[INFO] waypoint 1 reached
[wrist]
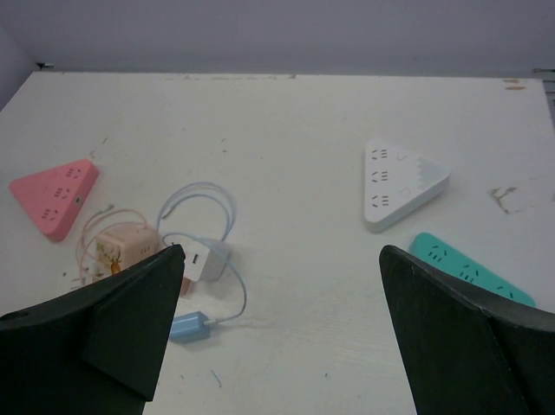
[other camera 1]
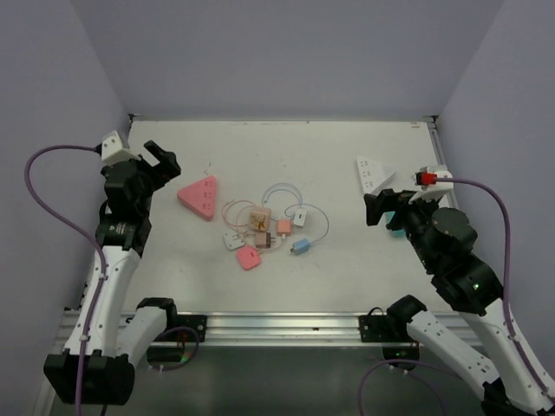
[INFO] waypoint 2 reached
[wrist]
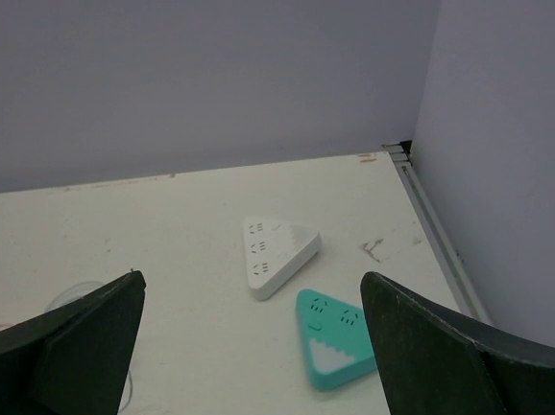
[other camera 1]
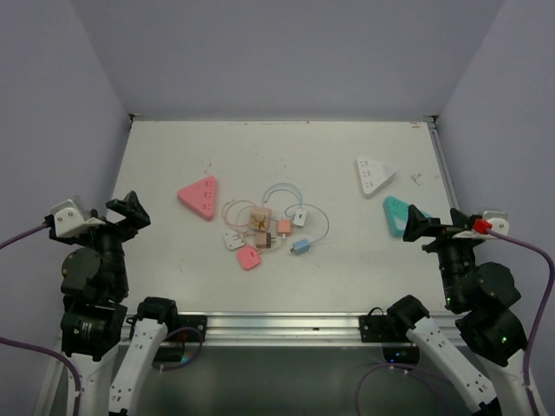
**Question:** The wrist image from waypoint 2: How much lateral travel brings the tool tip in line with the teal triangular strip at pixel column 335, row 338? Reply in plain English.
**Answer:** The horizontal offset in the image from the tool tip to the teal triangular strip at pixel column 335, row 338 is 10 cm to the right.

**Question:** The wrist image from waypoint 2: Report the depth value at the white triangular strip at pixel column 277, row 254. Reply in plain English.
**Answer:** The depth at the white triangular strip at pixel column 277, row 254 is 56 cm.

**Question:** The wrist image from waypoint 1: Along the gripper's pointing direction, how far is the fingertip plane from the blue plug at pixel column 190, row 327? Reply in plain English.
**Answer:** Measured along the approach axis, the fingertips are short of the blue plug at pixel column 190, row 327 by 8 cm.

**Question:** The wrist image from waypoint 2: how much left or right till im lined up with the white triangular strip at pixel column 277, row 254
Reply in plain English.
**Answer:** Relative to the jaws, the side-to-side position of the white triangular strip at pixel column 277, row 254 is 3 cm to the right.

